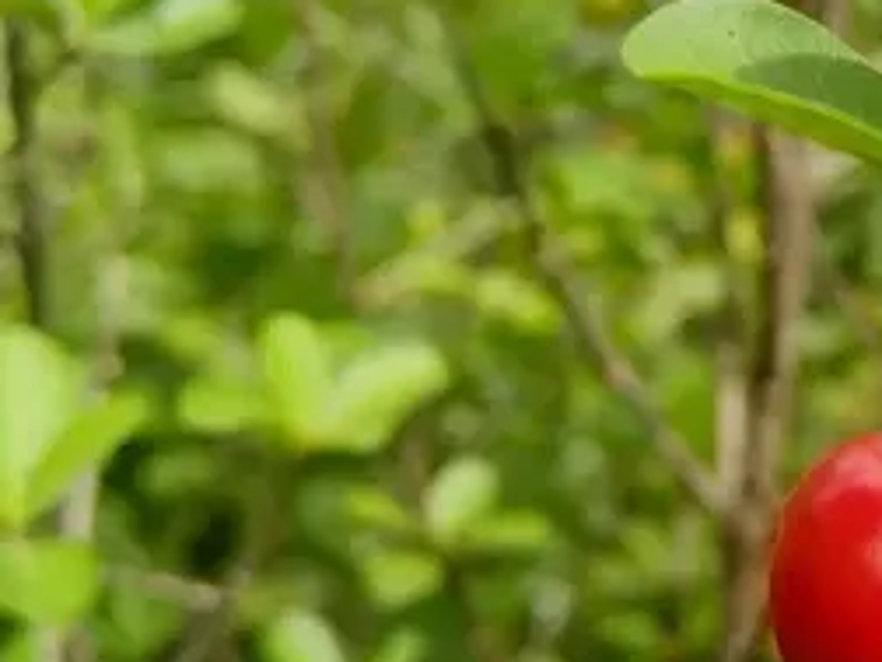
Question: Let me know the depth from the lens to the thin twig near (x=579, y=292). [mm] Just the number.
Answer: 426

